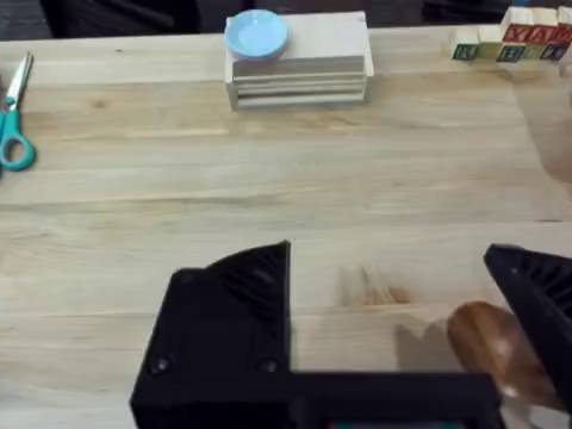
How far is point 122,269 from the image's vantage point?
19.27 inches

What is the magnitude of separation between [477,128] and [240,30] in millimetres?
327

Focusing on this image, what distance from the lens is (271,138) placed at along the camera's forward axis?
56.1 cm

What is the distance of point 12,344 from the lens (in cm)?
45.8

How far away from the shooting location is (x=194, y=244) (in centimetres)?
50.0

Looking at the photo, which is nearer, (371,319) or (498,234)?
(371,319)

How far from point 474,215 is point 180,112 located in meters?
0.40

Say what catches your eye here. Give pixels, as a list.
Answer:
- brown bowl (484, 346)

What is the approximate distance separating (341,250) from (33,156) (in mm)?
403

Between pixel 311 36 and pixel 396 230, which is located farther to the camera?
pixel 311 36

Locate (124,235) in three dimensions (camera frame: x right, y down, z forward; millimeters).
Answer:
(-188, 24, 508)

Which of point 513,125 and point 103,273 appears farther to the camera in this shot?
point 513,125

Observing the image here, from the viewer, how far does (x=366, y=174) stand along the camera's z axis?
21.00 inches

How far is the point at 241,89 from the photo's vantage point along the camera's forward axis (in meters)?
0.56

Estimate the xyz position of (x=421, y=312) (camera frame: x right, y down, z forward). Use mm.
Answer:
(144, 104, 458)

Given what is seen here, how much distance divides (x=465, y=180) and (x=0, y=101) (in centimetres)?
62.2

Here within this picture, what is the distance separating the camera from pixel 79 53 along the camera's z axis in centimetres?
63.5

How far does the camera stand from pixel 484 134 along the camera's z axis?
0.55m
